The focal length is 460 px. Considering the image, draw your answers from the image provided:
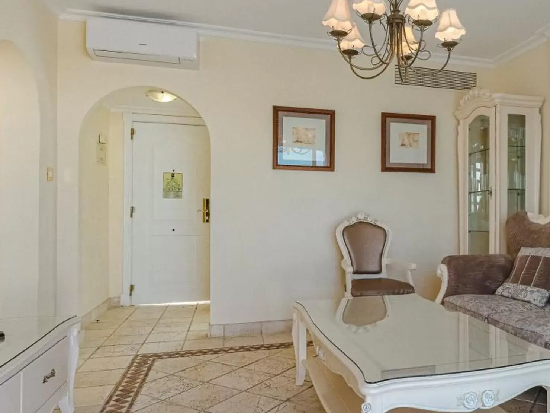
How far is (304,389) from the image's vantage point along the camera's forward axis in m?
2.67

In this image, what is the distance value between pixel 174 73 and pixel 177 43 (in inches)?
11.8

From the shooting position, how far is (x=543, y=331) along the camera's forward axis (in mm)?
2103

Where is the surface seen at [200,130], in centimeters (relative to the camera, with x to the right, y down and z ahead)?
(-78, -85, 534)

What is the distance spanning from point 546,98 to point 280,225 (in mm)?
2477

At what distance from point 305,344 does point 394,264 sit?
152cm

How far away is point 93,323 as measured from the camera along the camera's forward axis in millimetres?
4552

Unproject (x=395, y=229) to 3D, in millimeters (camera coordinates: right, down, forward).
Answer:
(1150, 217, 4177)

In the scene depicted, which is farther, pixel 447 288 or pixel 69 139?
pixel 69 139

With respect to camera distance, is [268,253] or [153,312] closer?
[268,253]

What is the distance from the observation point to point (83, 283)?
4259mm

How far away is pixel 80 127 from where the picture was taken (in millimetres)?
3833

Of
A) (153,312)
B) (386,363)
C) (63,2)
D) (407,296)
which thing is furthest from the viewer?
(153,312)

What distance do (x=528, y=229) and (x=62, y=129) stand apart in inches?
142

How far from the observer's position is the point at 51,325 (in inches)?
92.6

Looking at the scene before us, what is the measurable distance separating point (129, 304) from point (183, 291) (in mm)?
564

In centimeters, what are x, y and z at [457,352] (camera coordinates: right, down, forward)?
(71, 56, 169)

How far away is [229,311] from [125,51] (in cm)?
217

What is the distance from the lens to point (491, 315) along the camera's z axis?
8.30 feet

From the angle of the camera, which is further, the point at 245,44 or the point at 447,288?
the point at 245,44

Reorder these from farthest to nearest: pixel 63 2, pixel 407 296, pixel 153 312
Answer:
pixel 153 312
pixel 63 2
pixel 407 296

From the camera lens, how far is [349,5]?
3.20 meters

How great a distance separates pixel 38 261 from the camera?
334 centimetres
